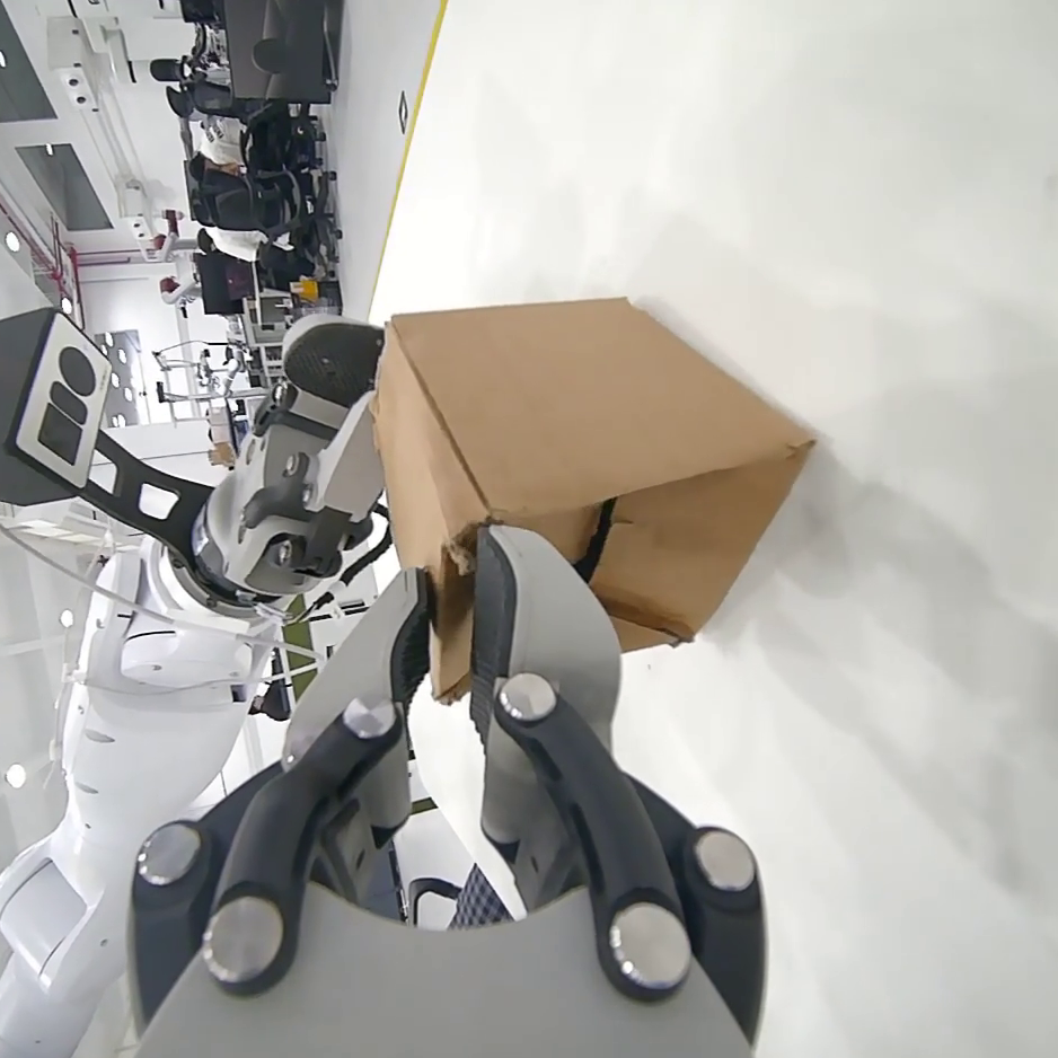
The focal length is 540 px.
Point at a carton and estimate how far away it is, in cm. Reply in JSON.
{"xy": [576, 426], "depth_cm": 12.5}
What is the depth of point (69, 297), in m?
5.285
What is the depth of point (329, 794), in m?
0.075
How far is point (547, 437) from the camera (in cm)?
12.3
